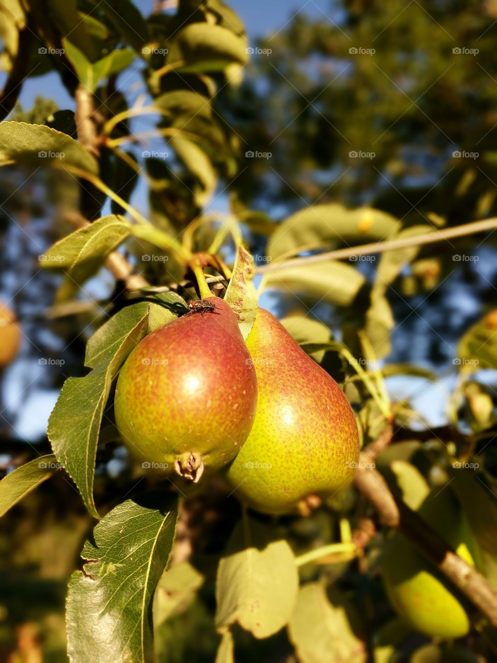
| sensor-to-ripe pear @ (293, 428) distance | 29.4 cm |
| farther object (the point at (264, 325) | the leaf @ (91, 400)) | the point at (264, 325) |
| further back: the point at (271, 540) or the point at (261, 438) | the point at (271, 540) |
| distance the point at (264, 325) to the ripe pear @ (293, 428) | 5.5 cm |
